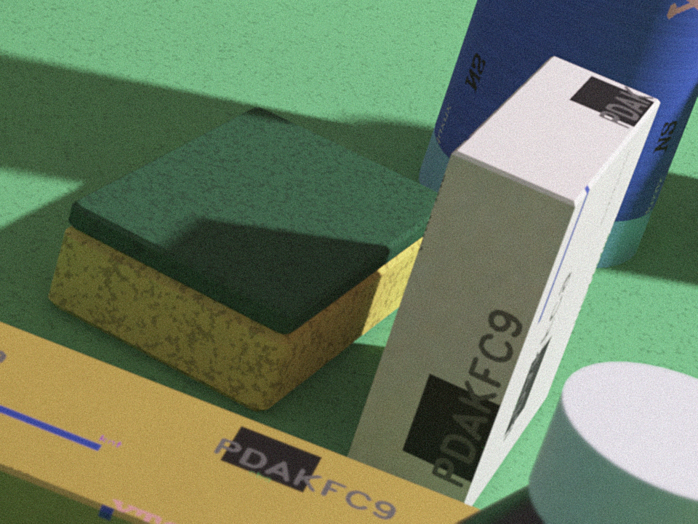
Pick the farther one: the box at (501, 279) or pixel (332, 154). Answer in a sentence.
Of the box at (501, 279) and pixel (332, 154), the camera is farther from pixel (332, 154).
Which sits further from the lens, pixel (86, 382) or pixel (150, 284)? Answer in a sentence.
Seen from the camera, of pixel (150, 284) and pixel (86, 382) the further one is pixel (150, 284).
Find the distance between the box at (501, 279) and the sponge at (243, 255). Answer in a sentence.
The sponge at (243, 255) lies at a distance from the box at (501, 279) of about 7.5 cm.
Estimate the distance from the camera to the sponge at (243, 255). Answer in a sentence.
In camera coordinates, the sponge at (243, 255) has a depth of 50.6 cm.
